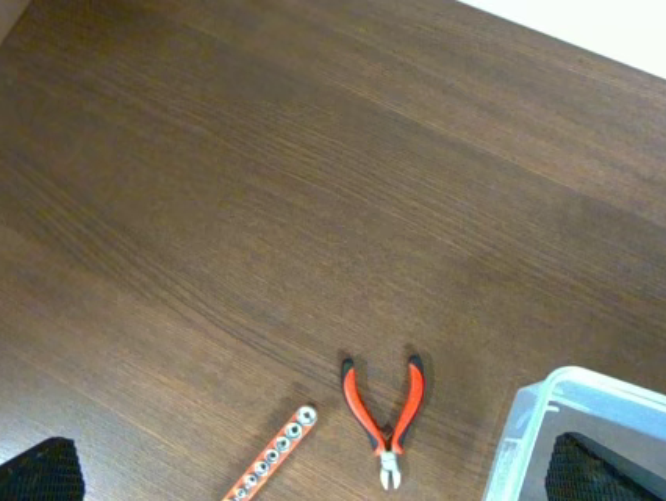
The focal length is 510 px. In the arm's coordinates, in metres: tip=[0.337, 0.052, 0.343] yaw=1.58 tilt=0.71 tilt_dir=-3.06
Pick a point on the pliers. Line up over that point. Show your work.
Pliers: pixel (385, 437)
Going straight down, the gripper lands at: (338, 423)
Gap right in the picture ≈ 0.039 m
Gap up in the picture ≈ -0.011 m
Picture right, in the arm's axes = (cos(yaw), sin(yaw)) = (cos(1.58), sin(1.58)) = (-0.009, 1.000)
Picture up, in the arm's axes = (-sin(yaw), cos(yaw)) = (-1.000, -0.009)
Move = gap right * picture right + gap up * picture up = 0.039 * (-0.009, 1.000) + (-0.011) * (-1.000, -0.009) = (0.011, 0.039) m
Target = tip + move = (0.337, 0.052) + (0.011, 0.039) = (0.348, 0.091) m
Length of the move = sqrt(0.011^2 + 0.039^2) = 0.041 m
Lined up before moving (within 0.02 m)? 0.041 >= 0.02, so no
